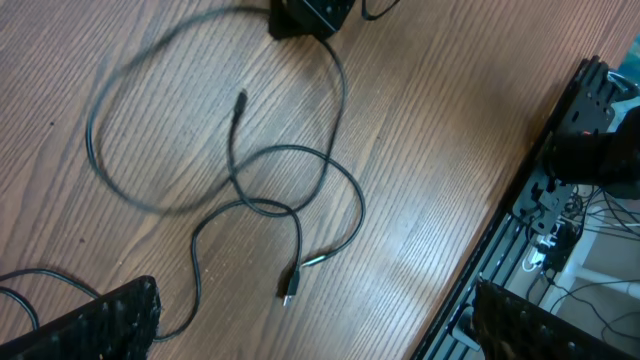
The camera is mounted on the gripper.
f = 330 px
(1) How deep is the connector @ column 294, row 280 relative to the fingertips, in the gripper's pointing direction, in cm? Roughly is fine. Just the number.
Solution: 21
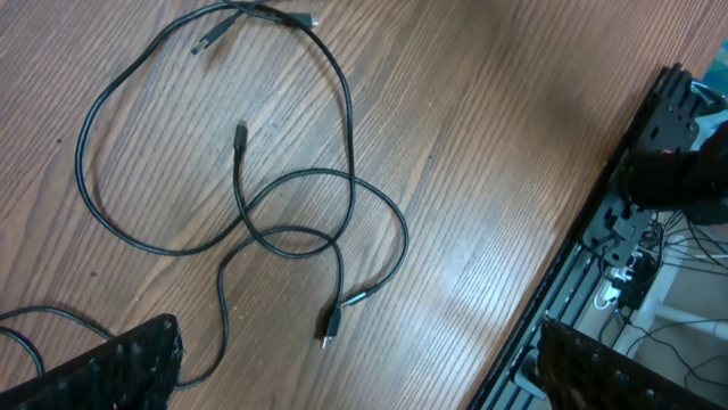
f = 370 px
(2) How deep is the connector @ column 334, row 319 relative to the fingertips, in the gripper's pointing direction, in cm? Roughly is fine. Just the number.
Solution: 21
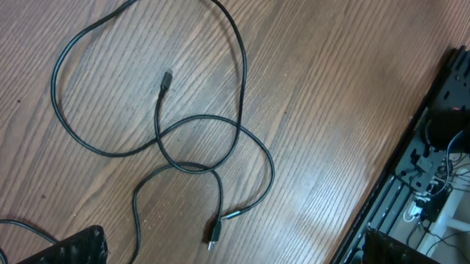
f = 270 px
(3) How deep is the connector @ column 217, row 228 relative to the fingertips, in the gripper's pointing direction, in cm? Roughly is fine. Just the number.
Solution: 21
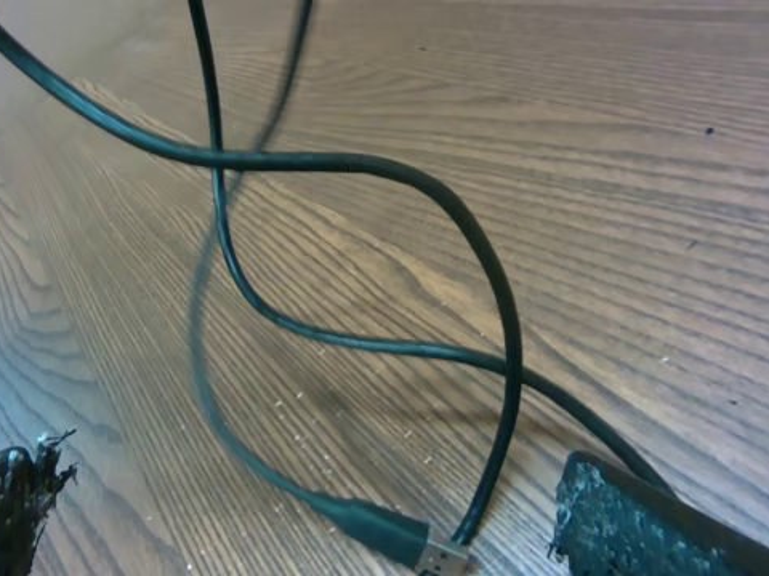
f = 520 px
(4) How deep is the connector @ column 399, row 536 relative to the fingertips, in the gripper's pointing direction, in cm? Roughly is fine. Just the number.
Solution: 5
